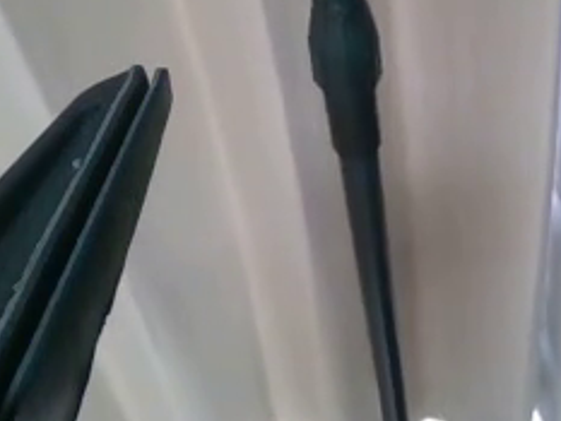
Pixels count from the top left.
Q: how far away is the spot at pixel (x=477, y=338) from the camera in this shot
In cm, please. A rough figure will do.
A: 82 centimeters
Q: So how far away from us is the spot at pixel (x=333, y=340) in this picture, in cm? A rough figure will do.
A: 81 centimeters
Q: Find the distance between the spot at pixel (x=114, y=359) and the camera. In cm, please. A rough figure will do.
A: 87 centimeters
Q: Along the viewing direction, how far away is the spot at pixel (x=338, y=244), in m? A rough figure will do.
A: 0.71 meters
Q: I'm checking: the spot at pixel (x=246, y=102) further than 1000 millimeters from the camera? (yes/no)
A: no
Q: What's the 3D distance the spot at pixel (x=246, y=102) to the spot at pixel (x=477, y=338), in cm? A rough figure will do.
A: 39 centimeters
